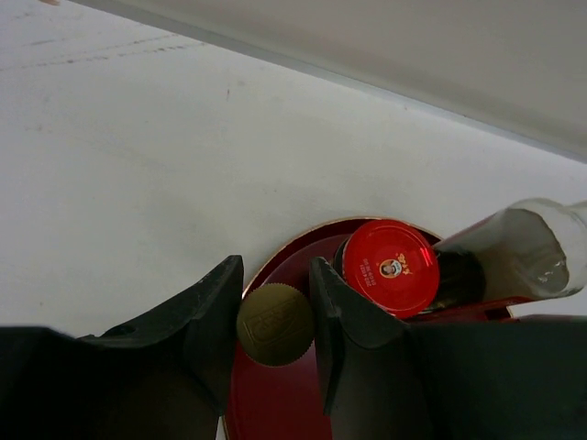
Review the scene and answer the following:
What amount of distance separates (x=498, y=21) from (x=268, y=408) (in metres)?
0.45

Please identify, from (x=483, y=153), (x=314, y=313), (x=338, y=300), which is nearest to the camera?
(x=338, y=300)

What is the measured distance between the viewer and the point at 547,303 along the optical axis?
1.331 feet

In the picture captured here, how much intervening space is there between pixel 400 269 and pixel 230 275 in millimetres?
146

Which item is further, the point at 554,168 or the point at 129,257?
the point at 554,168

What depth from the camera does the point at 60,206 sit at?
33.8 centimetres

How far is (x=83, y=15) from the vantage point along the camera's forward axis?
41.8 centimetres

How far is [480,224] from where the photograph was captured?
0.26 metres

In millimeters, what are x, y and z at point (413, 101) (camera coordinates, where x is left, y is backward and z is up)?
(-168, -474, 165)

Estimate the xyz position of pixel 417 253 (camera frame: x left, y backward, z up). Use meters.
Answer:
(-0.087, -0.237, -0.019)

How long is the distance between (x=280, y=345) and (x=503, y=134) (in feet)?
1.62

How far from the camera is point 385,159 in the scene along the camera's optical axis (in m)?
0.43

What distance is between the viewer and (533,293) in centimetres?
22.0

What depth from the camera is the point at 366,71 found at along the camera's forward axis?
1.559 feet

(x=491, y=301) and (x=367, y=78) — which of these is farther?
(x=367, y=78)

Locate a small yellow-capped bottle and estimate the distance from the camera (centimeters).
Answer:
(276, 323), 13.2 centimeters

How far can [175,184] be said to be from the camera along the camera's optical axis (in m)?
0.37

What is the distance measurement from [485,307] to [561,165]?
354 millimetres
